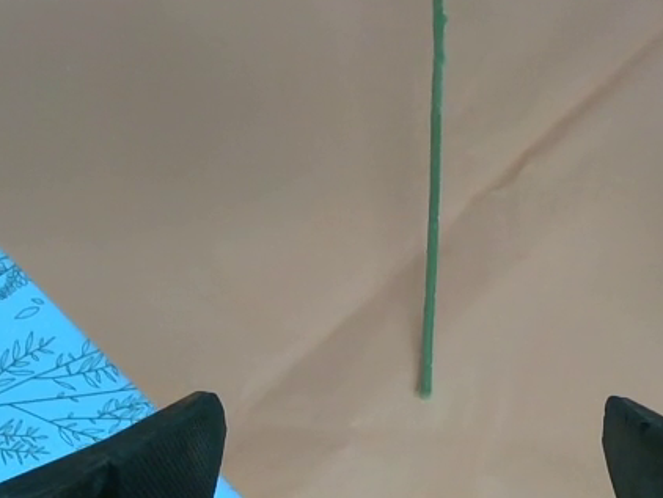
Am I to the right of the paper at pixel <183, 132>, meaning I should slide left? Yes.
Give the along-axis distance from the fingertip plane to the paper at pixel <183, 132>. Around 0.167m.
